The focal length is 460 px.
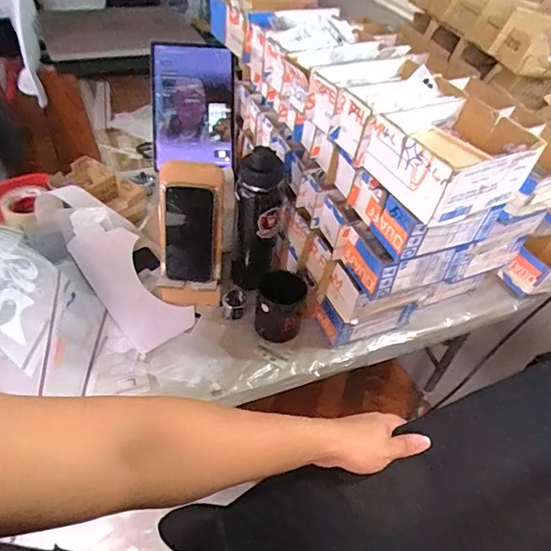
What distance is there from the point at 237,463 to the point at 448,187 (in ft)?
1.142

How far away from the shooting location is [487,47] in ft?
2.840

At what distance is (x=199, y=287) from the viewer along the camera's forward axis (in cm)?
80.6

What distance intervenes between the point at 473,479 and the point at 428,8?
0.880m

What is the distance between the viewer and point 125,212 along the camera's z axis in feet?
3.104

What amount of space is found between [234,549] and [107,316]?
0.465 m

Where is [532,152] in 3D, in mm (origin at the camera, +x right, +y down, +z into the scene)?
(289, -138, 519)

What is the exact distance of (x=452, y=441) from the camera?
535mm

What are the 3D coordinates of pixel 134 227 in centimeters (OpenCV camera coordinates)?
(-27.9, -9.4, 91.1)

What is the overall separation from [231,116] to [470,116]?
0.511m

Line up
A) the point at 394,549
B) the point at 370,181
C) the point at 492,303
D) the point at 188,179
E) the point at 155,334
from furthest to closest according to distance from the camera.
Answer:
the point at 492,303
the point at 155,334
the point at 188,179
the point at 370,181
the point at 394,549

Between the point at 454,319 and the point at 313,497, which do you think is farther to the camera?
the point at 454,319

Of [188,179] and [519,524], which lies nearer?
[519,524]

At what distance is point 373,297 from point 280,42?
40.2cm

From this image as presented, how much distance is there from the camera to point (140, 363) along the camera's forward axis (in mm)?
743

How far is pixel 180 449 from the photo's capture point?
1.210 ft

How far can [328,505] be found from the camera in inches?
19.64

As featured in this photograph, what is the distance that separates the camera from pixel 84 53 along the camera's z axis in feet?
4.319

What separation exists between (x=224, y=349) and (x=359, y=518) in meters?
0.354

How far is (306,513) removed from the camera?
497 mm

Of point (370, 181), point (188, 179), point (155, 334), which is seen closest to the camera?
point (370, 181)

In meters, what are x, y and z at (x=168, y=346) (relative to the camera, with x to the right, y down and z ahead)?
(-0.179, 0.118, 0.770)

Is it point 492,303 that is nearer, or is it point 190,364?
point 190,364
